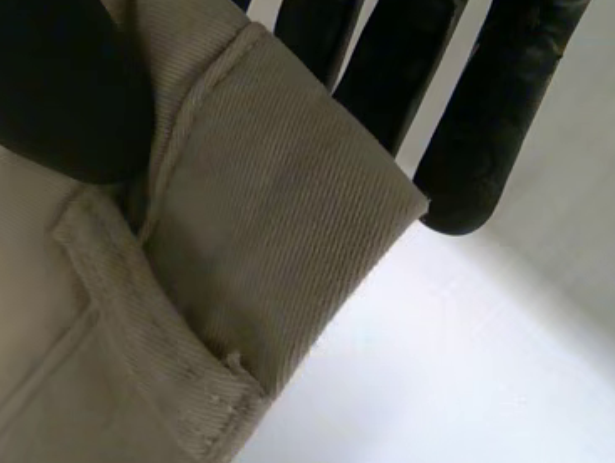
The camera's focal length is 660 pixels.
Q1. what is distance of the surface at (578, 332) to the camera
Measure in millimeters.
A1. Approximately 568 mm.

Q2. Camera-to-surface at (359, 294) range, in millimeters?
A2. About 440 mm.

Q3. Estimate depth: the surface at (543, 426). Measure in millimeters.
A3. Maybe 435 mm.

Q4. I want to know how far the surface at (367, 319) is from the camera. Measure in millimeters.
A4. Roughly 424 mm.

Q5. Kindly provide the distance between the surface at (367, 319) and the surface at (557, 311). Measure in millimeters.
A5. I'd say 232 mm.

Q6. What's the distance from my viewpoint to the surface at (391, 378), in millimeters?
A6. About 392 mm.

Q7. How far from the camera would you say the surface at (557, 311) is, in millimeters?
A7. Around 578 mm.

